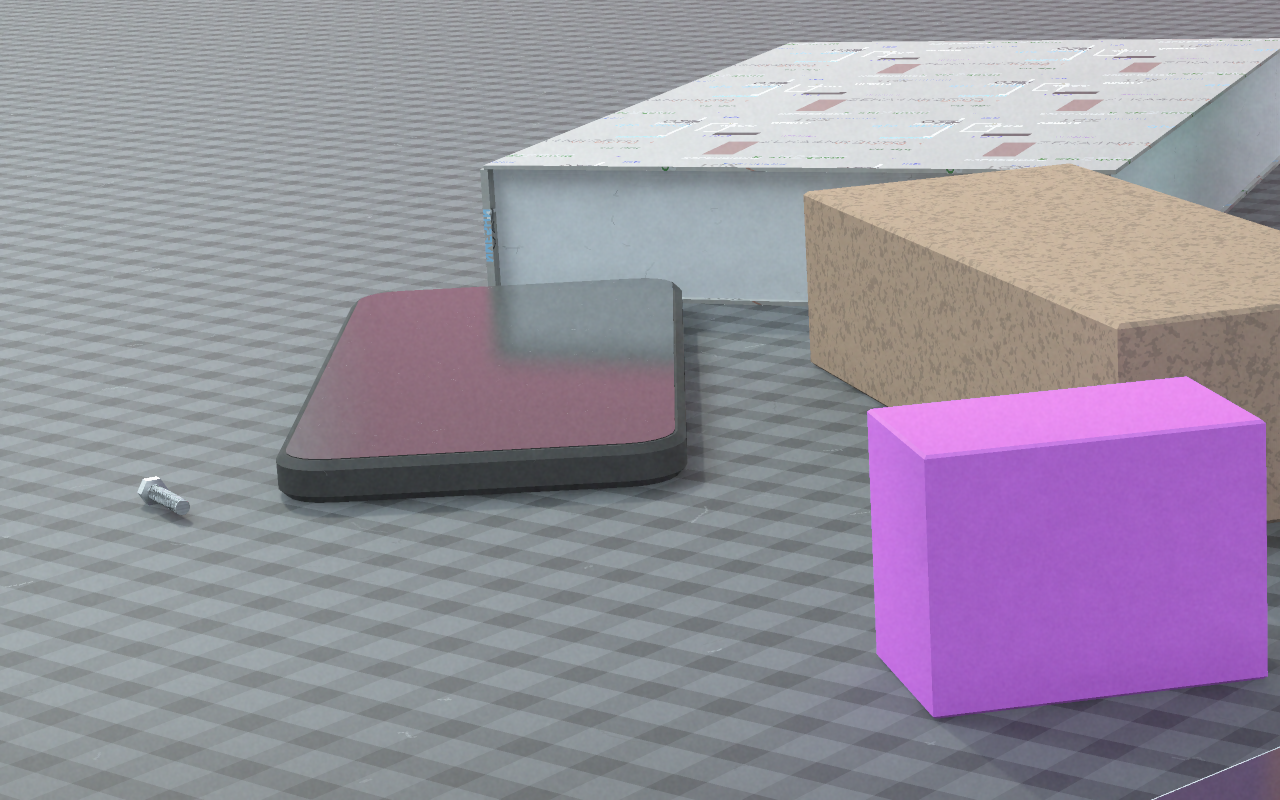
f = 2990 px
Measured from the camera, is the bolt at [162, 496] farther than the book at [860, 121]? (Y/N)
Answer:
N
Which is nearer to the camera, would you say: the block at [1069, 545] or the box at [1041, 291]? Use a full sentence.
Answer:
In the depth comparison of the block at [1069, 545] and the box at [1041, 291], the closer one is the block.
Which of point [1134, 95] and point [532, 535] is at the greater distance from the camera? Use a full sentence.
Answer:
Of point [1134, 95] and point [532, 535], the more remote from the camera is point [1134, 95].
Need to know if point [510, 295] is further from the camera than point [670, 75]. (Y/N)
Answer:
N
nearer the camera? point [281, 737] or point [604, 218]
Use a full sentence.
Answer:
Between point [281, 737] and point [604, 218], the one closer to the camera is point [281, 737].
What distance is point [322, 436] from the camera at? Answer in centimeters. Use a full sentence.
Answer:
The distance from the camera to point [322, 436] comes out to 56.4 cm.
